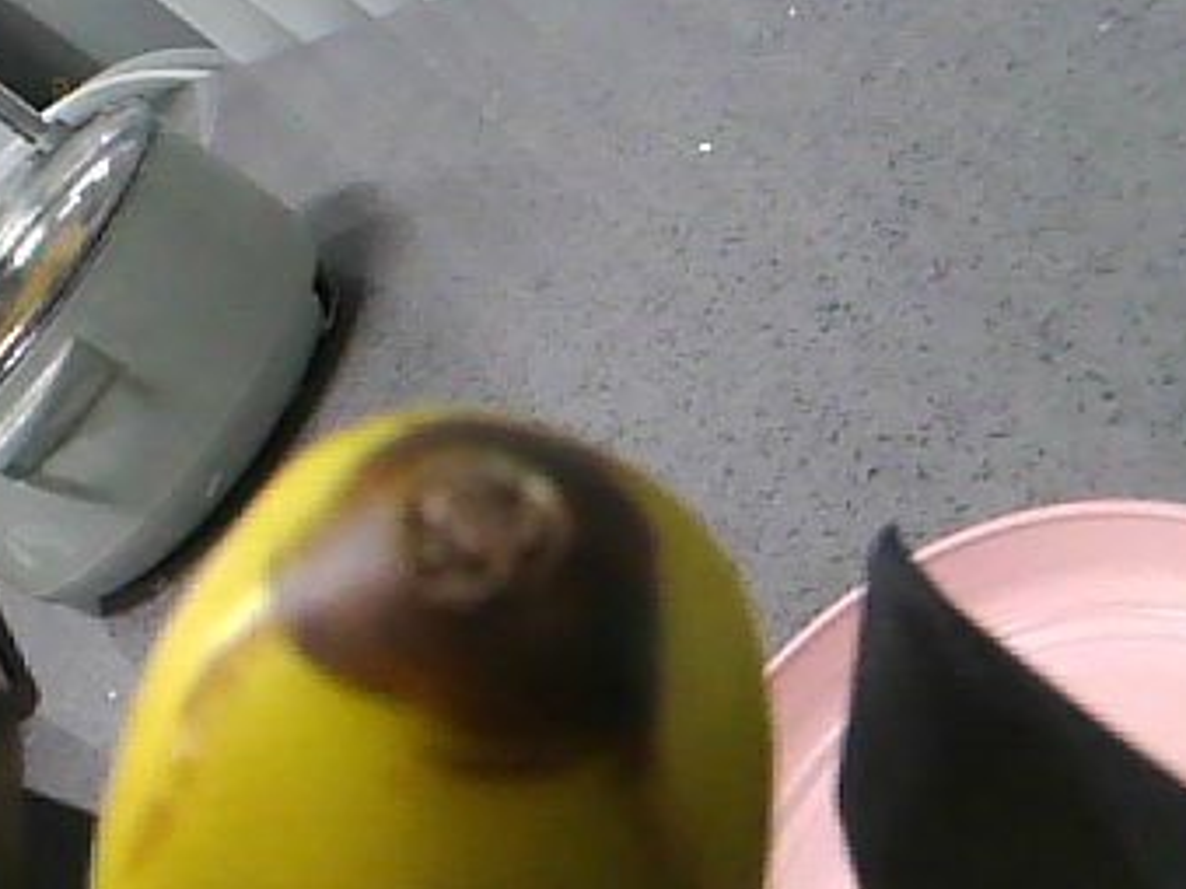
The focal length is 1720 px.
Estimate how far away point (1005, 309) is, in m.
0.490
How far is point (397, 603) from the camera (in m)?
0.073
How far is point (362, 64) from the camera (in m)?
1.147
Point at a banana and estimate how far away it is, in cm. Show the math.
Location: (432, 859)
Opposite edges: (113, 775), (767, 775)
Apparent size = 767 - 113 = 654 px
True size ~ 3.1 cm
Distance = focal length * true size / apparent size = 1720 * 3.1 / 654 = 8.2 cm
